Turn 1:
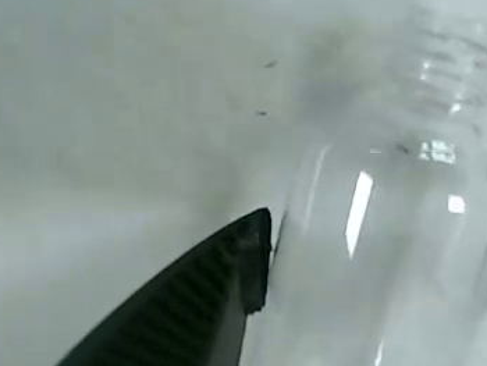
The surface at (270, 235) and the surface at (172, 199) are 2 centimetres apart.
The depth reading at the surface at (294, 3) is 12 centimetres.
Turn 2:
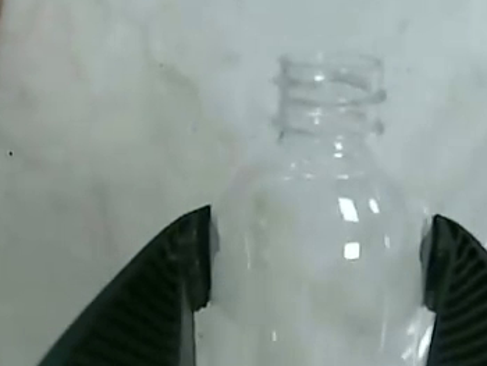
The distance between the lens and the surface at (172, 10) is 22 centimetres.
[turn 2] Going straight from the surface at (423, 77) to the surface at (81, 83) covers 11 centimetres.
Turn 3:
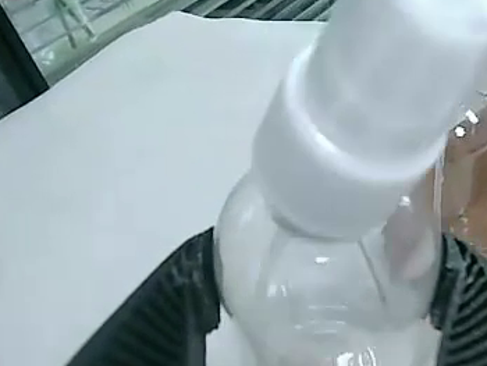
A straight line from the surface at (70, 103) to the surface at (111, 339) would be 55 centimetres long.
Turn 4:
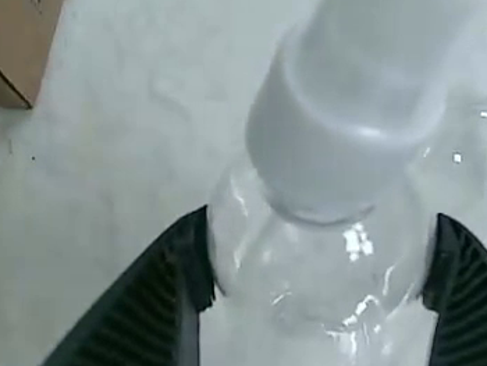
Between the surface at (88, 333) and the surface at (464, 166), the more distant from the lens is the surface at (464, 166).
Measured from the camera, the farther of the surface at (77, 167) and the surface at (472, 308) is the surface at (77, 167).
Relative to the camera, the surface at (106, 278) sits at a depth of 23 centimetres.
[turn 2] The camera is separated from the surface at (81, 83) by 22 centimetres.
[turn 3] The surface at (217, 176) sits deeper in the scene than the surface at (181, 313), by 33 centimetres.
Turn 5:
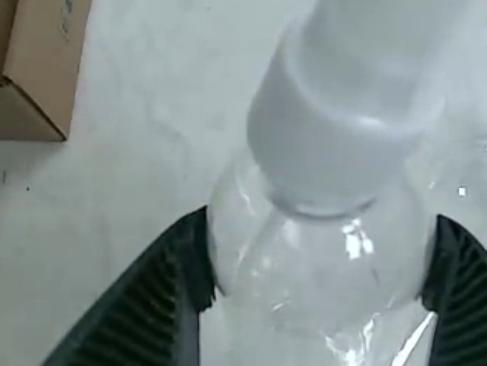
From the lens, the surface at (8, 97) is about 20 centimetres away.
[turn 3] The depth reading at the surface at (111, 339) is 10 centimetres.
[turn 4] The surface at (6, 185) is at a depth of 24 centimetres.
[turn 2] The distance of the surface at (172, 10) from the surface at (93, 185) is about 7 centimetres.
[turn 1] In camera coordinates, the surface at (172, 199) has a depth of 13 centimetres.
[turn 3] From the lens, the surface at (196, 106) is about 53 centimetres away.
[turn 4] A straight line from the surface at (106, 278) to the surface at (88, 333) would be 13 centimetres long.
